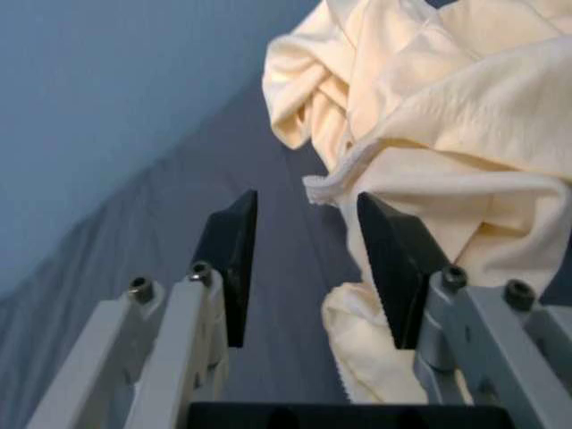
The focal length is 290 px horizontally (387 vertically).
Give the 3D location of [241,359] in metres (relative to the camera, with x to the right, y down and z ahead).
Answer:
(-0.038, 0.101, 0.271)

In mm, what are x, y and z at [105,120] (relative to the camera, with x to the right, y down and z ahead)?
(-310, -125, 505)

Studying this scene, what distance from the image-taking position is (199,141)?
47.7 cm

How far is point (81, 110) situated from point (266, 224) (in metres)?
0.388

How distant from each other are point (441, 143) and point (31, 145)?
2.042 feet

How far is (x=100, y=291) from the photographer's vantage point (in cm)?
40.7

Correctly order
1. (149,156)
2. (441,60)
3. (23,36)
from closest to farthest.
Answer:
(441,60) < (23,36) < (149,156)

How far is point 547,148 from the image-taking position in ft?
0.427

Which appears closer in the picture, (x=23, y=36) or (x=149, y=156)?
(x=23, y=36)

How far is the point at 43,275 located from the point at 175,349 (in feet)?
1.970

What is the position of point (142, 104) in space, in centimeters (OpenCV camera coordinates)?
(-24.6, -14.6, 50.8)

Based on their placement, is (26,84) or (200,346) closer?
(200,346)

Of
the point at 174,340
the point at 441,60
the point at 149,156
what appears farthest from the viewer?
the point at 149,156

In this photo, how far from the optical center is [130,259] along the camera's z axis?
0.409 m

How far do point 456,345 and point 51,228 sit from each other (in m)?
0.723

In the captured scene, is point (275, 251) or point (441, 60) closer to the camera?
point (441, 60)

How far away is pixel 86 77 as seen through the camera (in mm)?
463

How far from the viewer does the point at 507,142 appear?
0.428 ft

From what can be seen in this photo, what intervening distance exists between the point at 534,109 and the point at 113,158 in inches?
23.60

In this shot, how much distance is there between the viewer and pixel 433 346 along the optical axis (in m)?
0.092

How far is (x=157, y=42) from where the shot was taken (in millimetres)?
465

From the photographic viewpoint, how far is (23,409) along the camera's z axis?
1.221ft

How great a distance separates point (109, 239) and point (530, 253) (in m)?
0.513
